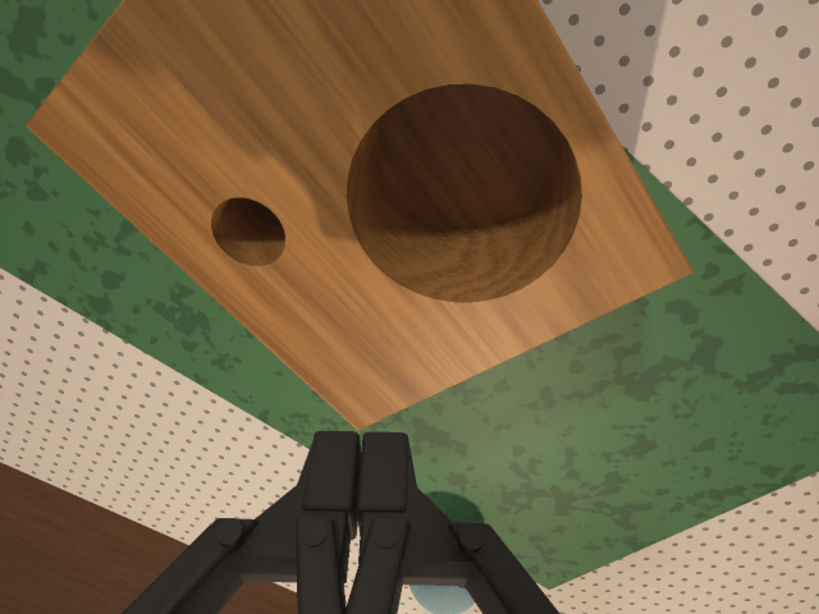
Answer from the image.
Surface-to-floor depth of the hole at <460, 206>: 4.2 cm
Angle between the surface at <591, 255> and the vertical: 90 deg
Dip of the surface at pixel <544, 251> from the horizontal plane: 90 deg
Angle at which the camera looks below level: 54 deg
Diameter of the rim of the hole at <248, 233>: 1.9 cm
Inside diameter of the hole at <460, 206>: 5.2 cm
